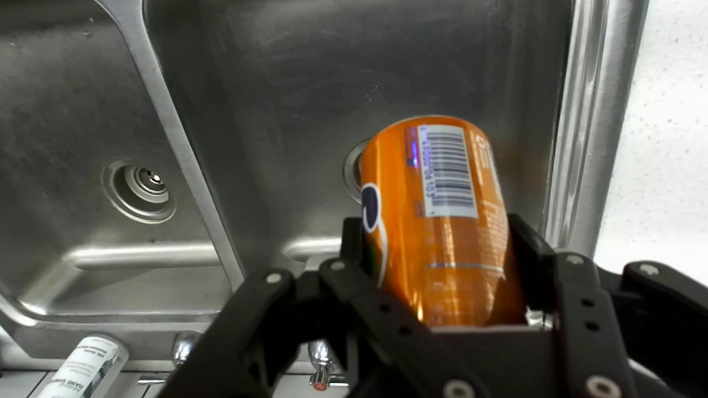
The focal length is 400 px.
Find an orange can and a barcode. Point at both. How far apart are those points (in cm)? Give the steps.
Orange can: pixel (436, 225), depth ≈ 13.4 cm
Barcode: pixel (448, 188), depth ≈ 14.0 cm
Difference in the image plane ≈ 1.4 cm
Depth difference = 14.0 − 13.4 = 0.6 cm
Straight-line distance = √(difference in the image plane² + depth difference²) = √(1.4² + 0.6²) = 1.5 cm
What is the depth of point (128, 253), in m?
0.666
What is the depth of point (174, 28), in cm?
39.0
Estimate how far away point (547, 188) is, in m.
0.403
